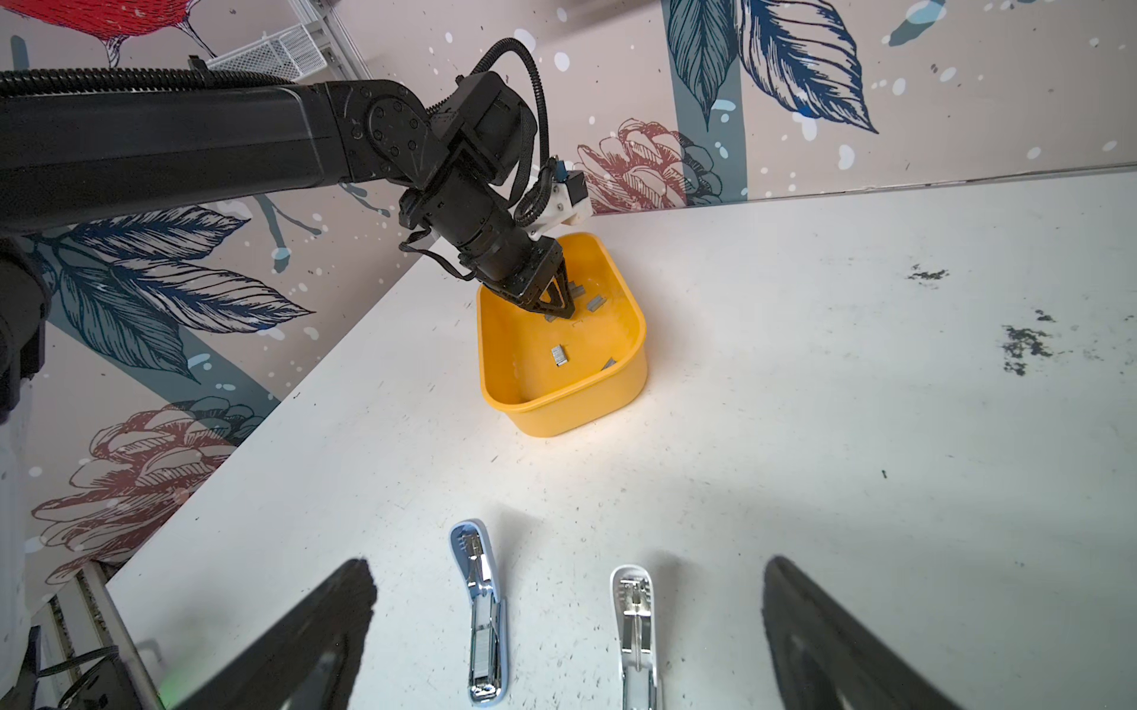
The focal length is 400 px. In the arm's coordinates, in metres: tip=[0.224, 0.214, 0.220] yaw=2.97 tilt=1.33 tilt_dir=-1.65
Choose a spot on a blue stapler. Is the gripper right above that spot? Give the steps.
Blue stapler: pixel (479, 615)
Where the gripper would land: below the picture
Offset right in the picture ≈ -0.135 m
Offset up in the picture ≈ 0.059 m
Picture right, in the arm's axes = (cos(yaw), sin(yaw)) = (cos(2.97), sin(2.97)) = (-0.985, 0.171)
Picture up, in the arm's axes = (-sin(yaw), cos(yaw)) = (-0.171, -0.985)
Move = offset right · picture right + offset up · picture up = -0.135 · (-0.985, 0.171) + 0.059 · (-0.171, -0.985) = (0.123, -0.081) m
Goal = tip + move = (0.224, 0.214) + (0.123, -0.081) = (0.347, 0.133) m
Distance to move = √(0.123² + (-0.081)²) = 0.147 m
Lined up (within 0.02 m)? 0.147 ≥ 0.02, so no
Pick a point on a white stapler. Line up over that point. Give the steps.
White stapler: pixel (633, 627)
Where the gripper would land: below the picture
Offset right in the picture ≈ -0.023 m
Offset up in the picture ≈ 0.040 m
Picture right, in the arm's axes = (cos(yaw), sin(yaw)) = (cos(2.97), sin(2.97)) = (-0.985, 0.171)
Picture up, in the arm's axes = (-sin(yaw), cos(yaw)) = (-0.171, -0.985)
Move = offset right · picture right + offset up · picture up = -0.023 · (-0.985, 0.171) + 0.040 · (-0.171, -0.985) = (0.016, -0.043) m
Goal = tip + move = (0.224, 0.214) + (0.016, -0.043) = (0.240, 0.171) m
Distance to move = √(0.016² + (-0.043)²) = 0.046 m
Lined up to begin with (within 0.02 m)? 0.046 ≥ 0.02, so no
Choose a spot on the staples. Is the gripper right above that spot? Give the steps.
Staples: pixel (558, 355)
Where the gripper would land: below the picture
Offset right in the picture ≈ -0.077 m
Offset up in the picture ≈ 0.297 m
Picture right, in the arm's axes = (cos(yaw), sin(yaw)) = (cos(2.97), sin(2.97)) = (-0.985, 0.171)
Picture up, in the arm's axes = (-sin(yaw), cos(yaw)) = (-0.171, -0.985)
Move = offset right · picture right + offset up · picture up = -0.077 · (-0.985, 0.171) + 0.297 · (-0.171, -0.985) = (0.025, -0.306) m
Goal = tip + move = (0.224, 0.214) + (0.025, -0.306) = (0.249, -0.092) m
Distance to move = √(0.025² + (-0.306)²) = 0.307 m
Lined up (within 0.02 m)? 0.307 ≥ 0.02, so no
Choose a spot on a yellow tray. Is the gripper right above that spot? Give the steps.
Yellow tray: pixel (578, 402)
Where the gripper would land: below the picture
Offset right in the picture ≈ -0.045 m
Offset up in the picture ≈ 0.196 m
Picture right, in the arm's axes = (cos(yaw), sin(yaw)) = (cos(2.97), sin(2.97)) = (-0.985, 0.171)
Picture up, in the arm's axes = (-sin(yaw), cos(yaw)) = (-0.171, -0.985)
Move = offset right · picture right + offset up · picture up = -0.045 · (-0.985, 0.171) + 0.196 · (-0.171, -0.985) = (0.011, -0.201) m
Goal = tip + move = (0.224, 0.214) + (0.011, -0.201) = (0.235, 0.013) m
Distance to move = √(0.011² + (-0.201)²) = 0.201 m
Lined up (within 0.02 m)? 0.201 ≥ 0.02, so no
